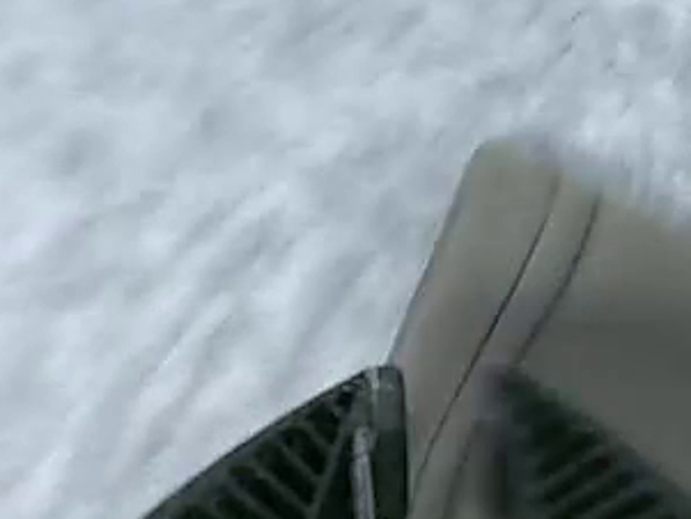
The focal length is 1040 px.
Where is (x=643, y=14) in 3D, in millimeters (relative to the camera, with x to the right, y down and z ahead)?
(42, -35, 145)

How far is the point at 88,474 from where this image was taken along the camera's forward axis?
0.540 ft

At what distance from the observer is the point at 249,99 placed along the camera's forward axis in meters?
0.15

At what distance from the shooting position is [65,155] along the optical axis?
15.2cm

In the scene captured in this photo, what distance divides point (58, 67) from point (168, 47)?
1.6 cm

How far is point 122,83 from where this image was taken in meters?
0.15

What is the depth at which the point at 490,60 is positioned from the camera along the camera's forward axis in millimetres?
147

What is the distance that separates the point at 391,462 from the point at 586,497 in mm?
26

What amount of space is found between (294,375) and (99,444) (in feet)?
0.10

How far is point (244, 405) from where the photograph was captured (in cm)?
16.1

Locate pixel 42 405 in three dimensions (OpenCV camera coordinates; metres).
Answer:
(-0.045, 0.022, 0.162)

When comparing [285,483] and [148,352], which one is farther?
[148,352]

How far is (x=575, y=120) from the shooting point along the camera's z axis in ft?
0.49

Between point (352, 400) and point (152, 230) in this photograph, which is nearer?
point (352, 400)

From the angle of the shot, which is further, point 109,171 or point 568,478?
point 109,171

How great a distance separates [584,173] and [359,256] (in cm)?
3.5

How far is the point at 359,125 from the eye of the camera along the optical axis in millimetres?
149

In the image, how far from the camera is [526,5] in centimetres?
14.5

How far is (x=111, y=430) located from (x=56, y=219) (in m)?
0.03

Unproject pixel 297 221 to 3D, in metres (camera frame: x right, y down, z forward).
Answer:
(-0.007, -0.006, 0.153)

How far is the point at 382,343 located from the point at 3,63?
0.07 meters
